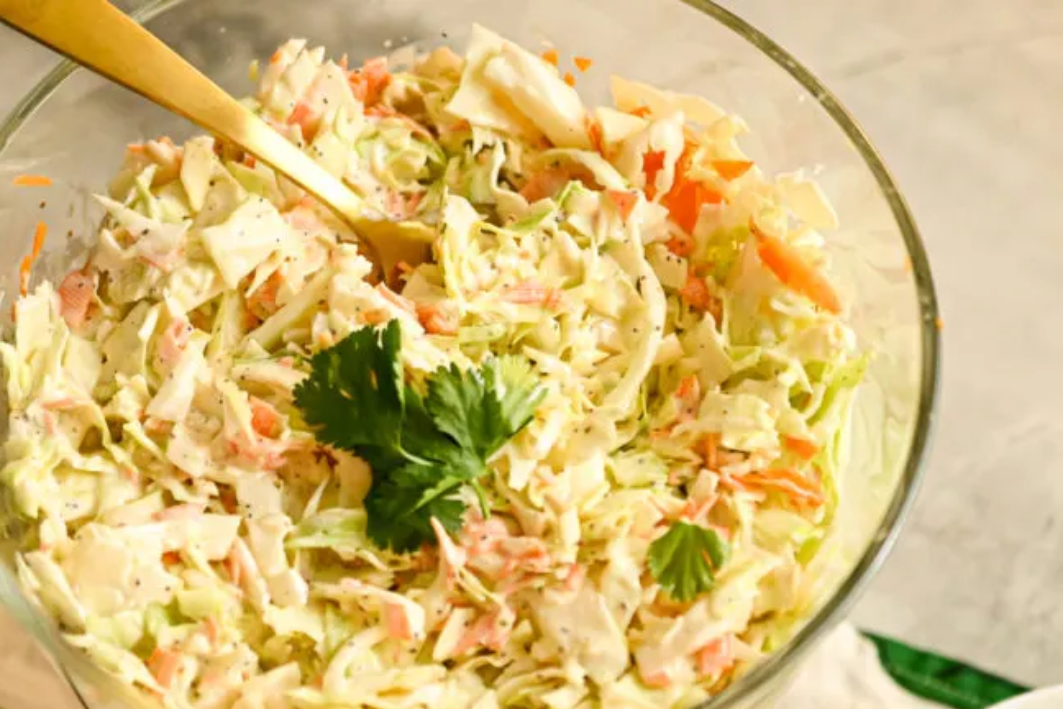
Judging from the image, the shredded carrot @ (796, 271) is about 2.6 centimeters long.
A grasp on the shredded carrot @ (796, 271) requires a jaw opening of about 0.7 centimeters.
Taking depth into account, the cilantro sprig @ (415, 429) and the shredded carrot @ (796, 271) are 9.3 centimeters apart.
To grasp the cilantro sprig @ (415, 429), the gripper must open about 4.1 centimeters.
